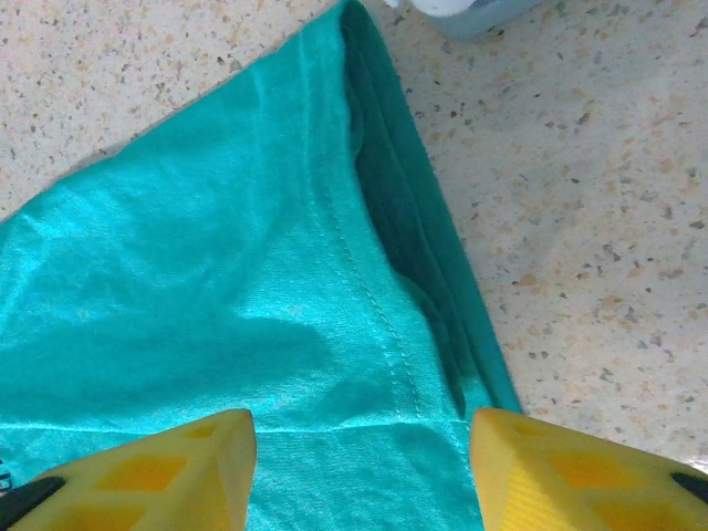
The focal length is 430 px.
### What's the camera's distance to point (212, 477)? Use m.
Maybe 0.069 m.

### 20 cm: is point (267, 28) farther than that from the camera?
No

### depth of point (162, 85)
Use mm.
166 mm.

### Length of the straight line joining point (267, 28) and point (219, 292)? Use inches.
approx 3.7 in

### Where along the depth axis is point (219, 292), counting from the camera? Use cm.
It's 16.2 cm away.

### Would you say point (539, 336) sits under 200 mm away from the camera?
Yes

